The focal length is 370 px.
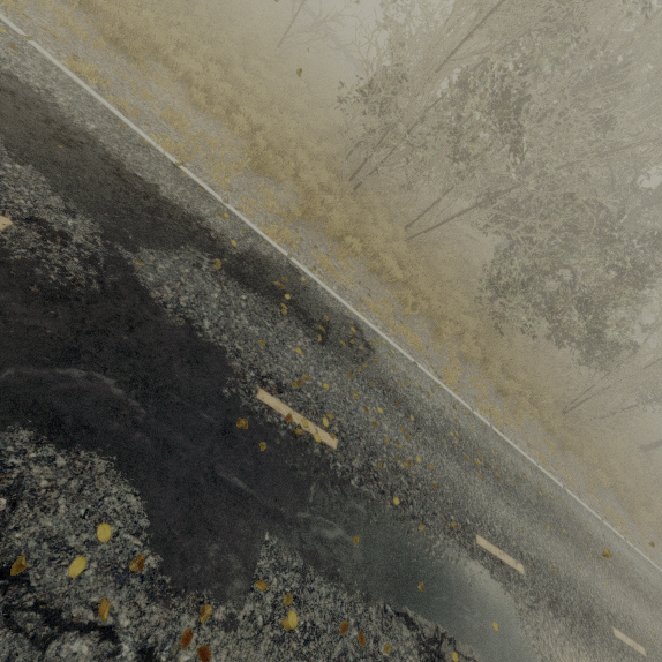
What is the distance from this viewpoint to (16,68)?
550cm

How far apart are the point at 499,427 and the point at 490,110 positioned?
903 cm

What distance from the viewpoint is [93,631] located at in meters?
2.92

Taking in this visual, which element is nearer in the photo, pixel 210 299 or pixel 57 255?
pixel 57 255

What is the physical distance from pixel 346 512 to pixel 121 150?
670cm

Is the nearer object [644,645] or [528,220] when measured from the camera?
[644,645]

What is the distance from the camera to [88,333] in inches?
160

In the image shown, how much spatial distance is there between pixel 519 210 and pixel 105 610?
612 inches

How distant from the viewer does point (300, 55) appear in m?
17.6

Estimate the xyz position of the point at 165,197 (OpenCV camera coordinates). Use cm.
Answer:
(-277, -224, 616)

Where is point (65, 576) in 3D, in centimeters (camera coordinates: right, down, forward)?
(-216, 199, 297)

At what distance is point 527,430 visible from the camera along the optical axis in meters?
12.3

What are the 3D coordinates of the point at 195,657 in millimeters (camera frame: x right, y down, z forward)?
(-1202, 2902, 3252)

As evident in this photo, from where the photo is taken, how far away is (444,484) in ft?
23.1

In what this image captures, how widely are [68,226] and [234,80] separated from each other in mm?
9816

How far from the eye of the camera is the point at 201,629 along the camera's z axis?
3.38 meters

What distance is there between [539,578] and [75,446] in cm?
868

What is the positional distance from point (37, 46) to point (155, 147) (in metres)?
2.25

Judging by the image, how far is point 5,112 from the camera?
489 centimetres

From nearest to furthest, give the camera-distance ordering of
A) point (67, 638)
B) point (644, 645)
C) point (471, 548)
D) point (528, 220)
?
point (67, 638) → point (471, 548) → point (644, 645) → point (528, 220)

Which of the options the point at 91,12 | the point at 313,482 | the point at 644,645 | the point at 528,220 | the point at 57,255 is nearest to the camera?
the point at 57,255

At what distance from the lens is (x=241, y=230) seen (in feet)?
23.5

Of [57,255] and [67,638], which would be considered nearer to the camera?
[67,638]
